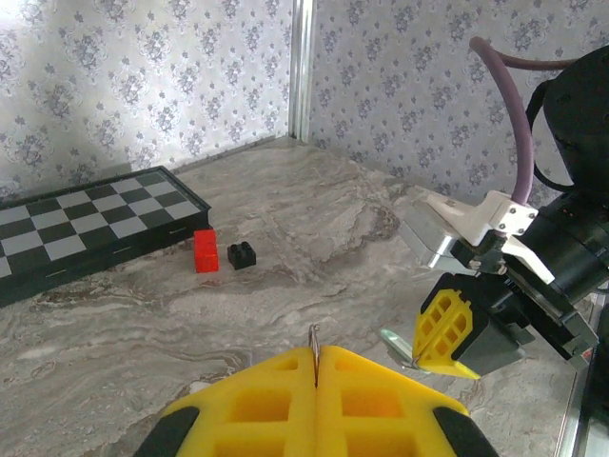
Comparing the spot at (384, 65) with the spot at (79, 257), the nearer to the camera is the spot at (79, 257).
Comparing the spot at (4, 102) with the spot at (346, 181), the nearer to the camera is the spot at (4, 102).
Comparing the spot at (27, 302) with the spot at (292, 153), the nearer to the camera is the spot at (27, 302).
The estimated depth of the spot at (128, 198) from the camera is 57.6 centimetres.
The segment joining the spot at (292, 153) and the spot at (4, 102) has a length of 52.2 centimetres.
